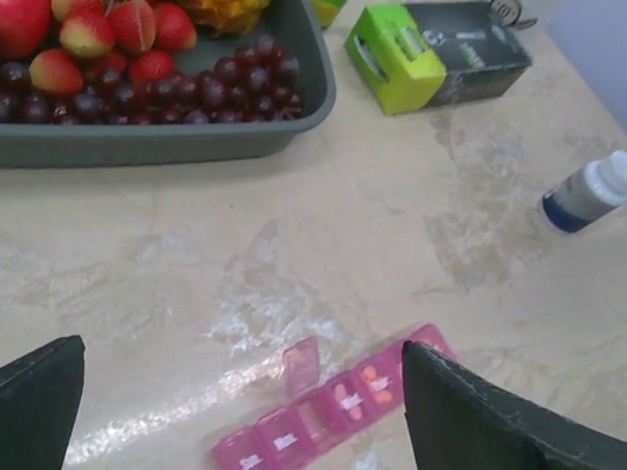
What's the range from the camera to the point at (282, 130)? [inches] Somewhere near 16.3 inches.
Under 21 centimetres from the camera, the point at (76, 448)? No.
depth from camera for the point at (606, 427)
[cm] It's about 48.3 centimetres away.
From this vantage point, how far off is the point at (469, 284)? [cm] Estimated at 50.0 centimetres.
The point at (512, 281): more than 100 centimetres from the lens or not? No.
